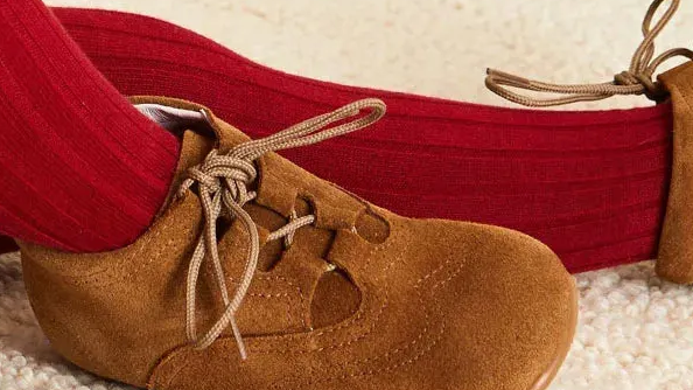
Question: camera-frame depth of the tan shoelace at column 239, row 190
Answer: 27.4 inches

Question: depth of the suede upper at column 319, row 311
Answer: 27.9 inches

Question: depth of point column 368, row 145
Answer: 29.6 inches

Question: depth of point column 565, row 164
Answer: 30.1 inches

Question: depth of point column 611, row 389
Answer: 29.6 inches

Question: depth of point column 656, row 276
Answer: 31.6 inches

